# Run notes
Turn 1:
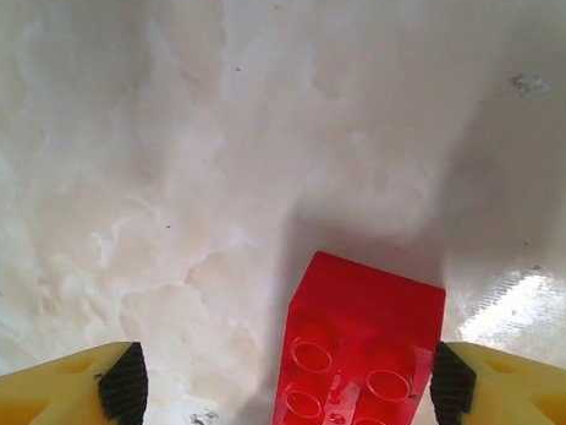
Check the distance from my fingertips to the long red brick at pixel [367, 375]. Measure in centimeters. 1.6 centimetres
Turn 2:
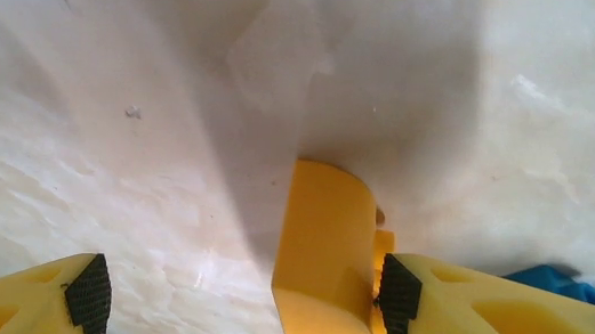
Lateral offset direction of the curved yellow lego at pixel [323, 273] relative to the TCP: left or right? right
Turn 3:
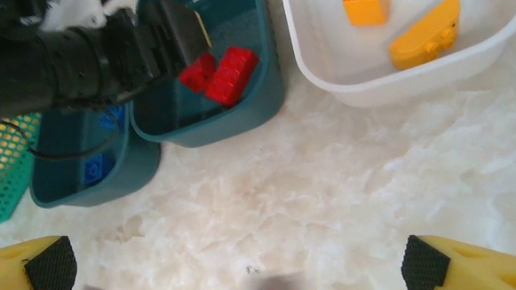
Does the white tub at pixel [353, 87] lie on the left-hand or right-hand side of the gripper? right
